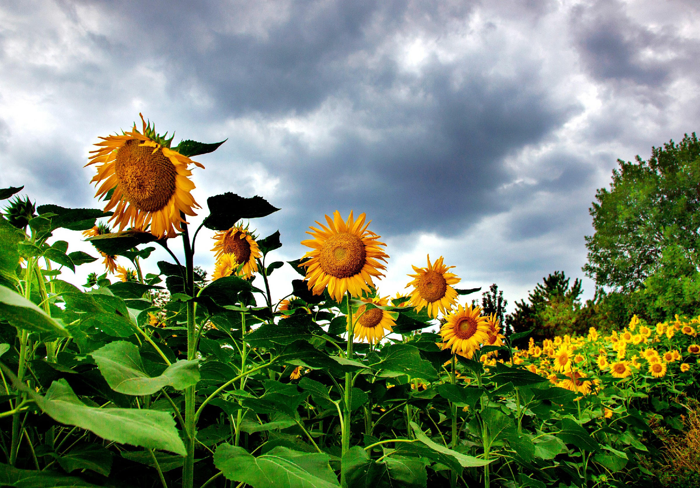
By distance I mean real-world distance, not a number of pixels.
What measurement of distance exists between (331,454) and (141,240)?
120cm

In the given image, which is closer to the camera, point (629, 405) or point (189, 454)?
point (189, 454)

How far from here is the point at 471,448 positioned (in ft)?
6.92

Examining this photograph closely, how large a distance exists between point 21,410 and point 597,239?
1352 inches

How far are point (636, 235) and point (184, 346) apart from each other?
3331cm

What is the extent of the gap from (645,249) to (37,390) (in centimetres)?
3371

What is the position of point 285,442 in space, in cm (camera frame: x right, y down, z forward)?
(-19, 60, 120)

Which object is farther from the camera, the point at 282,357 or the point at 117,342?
the point at 282,357

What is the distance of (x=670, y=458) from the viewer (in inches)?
149

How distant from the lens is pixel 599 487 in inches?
123

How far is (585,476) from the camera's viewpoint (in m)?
2.61

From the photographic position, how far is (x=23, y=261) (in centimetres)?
135

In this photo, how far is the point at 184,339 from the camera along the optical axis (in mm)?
1763

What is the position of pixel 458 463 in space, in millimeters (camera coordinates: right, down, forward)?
(294, 599, 1092)

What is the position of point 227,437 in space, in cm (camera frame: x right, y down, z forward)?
(-45, 72, 149)

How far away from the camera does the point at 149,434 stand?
0.55 metres

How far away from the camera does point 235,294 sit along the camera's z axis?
1.05 meters

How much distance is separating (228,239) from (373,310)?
890 mm

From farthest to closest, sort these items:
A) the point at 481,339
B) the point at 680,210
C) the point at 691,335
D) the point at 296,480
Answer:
1. the point at 680,210
2. the point at 691,335
3. the point at 481,339
4. the point at 296,480

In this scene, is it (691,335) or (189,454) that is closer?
(189,454)

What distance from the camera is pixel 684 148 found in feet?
94.4

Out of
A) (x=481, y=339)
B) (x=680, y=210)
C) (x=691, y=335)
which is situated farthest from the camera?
(x=680, y=210)

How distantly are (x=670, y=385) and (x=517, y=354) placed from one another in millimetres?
1894
